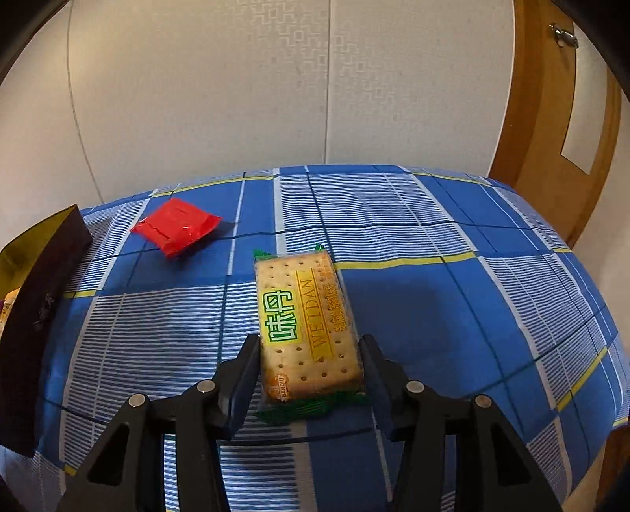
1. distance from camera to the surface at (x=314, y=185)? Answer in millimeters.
260 mm
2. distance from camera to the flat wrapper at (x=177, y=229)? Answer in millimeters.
187 mm
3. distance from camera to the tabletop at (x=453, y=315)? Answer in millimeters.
146 mm
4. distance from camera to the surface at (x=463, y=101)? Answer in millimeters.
271 mm
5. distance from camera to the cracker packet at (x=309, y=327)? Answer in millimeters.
120 mm
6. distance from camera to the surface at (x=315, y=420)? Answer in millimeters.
105 mm
